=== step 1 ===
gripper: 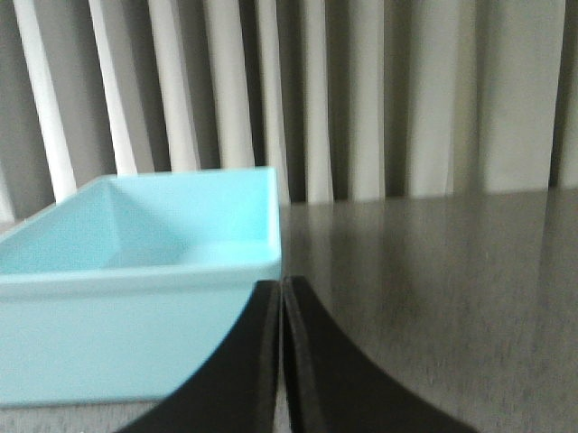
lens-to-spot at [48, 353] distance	0.313 metres
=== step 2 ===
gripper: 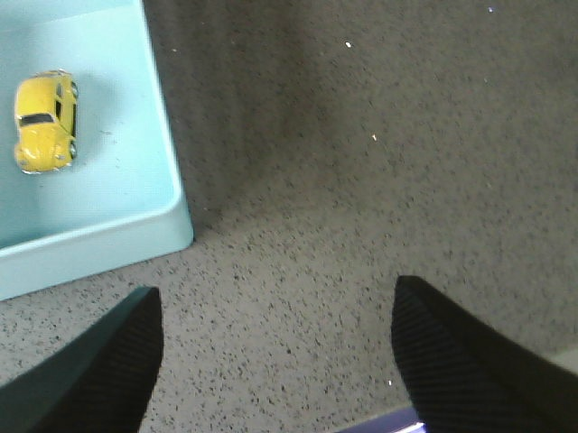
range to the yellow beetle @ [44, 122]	0.390 metres
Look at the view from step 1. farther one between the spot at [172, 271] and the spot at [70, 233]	the spot at [70, 233]
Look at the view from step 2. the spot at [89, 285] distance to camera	0.366 metres
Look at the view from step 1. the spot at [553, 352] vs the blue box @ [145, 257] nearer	the spot at [553, 352]
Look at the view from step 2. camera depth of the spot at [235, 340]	0.348 metres
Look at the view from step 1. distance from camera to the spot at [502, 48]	0.704 metres
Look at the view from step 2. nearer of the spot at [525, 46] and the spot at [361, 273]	the spot at [361, 273]
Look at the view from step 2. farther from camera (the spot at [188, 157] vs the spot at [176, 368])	the spot at [188, 157]
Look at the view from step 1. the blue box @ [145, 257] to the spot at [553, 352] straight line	0.459 metres
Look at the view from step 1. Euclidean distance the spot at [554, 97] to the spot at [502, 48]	0.117 metres
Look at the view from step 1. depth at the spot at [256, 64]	0.741 metres
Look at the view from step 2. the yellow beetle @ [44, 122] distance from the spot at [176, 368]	0.239 metres
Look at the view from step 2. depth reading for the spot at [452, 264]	0.374 metres
